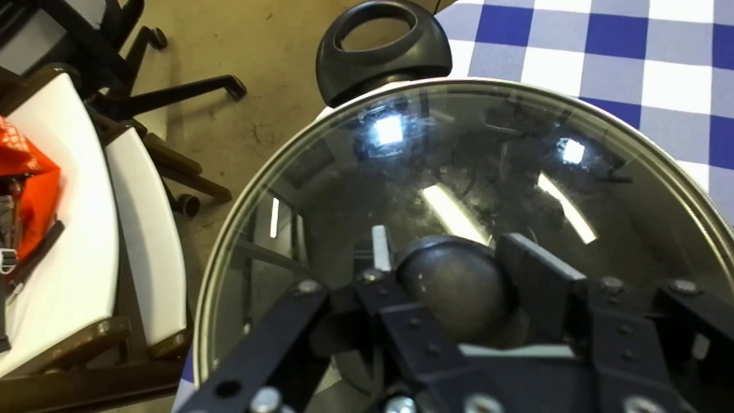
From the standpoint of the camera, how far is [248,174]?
3.893ft

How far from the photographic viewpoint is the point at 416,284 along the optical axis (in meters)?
0.150

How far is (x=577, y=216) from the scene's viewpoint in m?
0.209

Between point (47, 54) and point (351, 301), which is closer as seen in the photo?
point (351, 301)

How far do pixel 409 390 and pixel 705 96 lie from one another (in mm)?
349

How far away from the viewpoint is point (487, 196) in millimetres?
214

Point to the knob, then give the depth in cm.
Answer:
(456, 287), 14.9 cm

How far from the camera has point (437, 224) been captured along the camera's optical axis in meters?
0.212

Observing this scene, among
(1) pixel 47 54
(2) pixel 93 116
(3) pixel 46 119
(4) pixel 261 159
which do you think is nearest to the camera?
(3) pixel 46 119

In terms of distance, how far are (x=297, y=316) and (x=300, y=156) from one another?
0.126 m

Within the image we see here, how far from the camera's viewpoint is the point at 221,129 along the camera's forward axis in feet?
4.126

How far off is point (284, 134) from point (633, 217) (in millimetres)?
1086

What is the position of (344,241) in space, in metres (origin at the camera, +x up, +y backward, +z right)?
(-0.018, -0.216, -0.012)

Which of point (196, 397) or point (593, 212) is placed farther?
point (593, 212)

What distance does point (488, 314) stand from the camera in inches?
5.74

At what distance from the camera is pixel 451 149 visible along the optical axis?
21.7cm

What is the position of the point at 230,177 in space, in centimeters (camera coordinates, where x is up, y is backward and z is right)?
(8.4, -119.7, -39.0)

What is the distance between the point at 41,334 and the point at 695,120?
0.694 m
